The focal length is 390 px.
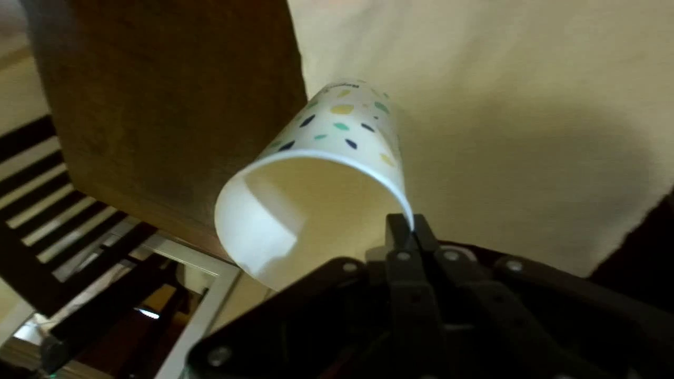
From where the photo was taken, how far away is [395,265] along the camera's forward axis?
124 mm

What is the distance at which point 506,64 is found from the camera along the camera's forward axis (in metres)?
0.262

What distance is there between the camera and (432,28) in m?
0.259

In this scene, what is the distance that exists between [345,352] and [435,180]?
248 millimetres

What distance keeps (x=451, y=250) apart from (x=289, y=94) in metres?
0.236

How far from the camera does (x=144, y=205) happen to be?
0.503 metres

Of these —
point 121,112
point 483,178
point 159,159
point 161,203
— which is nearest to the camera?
point 483,178

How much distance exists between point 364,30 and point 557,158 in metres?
0.176

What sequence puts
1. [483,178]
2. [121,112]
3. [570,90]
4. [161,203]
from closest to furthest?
[570,90] → [483,178] → [121,112] → [161,203]

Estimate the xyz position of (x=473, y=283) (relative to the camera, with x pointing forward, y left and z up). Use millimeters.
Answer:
(105, -36, -25)

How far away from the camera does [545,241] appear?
0.350 m

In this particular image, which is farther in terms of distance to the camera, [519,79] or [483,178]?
[483,178]

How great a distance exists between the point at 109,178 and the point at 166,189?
8.2 cm

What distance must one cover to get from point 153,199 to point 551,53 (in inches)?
17.81

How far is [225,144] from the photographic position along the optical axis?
39.0 cm

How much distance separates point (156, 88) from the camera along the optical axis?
1.202 ft

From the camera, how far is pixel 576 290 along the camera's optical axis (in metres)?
0.107

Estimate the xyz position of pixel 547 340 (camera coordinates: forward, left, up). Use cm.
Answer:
(8.0, -4.3, -3.1)

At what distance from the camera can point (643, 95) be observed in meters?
0.252

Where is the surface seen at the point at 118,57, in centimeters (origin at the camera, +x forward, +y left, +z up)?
(35.5, 20.3, 12.3)

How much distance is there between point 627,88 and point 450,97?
111 millimetres
